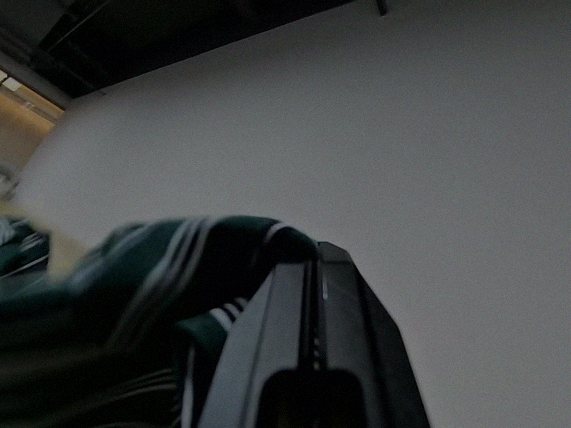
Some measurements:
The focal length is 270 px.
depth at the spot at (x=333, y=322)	62 millimetres
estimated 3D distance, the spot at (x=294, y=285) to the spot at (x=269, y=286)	7 millimetres
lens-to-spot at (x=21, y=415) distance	128 millimetres
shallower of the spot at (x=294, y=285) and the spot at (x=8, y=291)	The spot at (x=294, y=285)
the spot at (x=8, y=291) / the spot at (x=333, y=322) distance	157 millimetres
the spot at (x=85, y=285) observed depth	111 millimetres
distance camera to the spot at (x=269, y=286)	72 millimetres
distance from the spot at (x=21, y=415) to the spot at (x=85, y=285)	86 millimetres
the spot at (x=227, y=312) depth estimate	92 millimetres
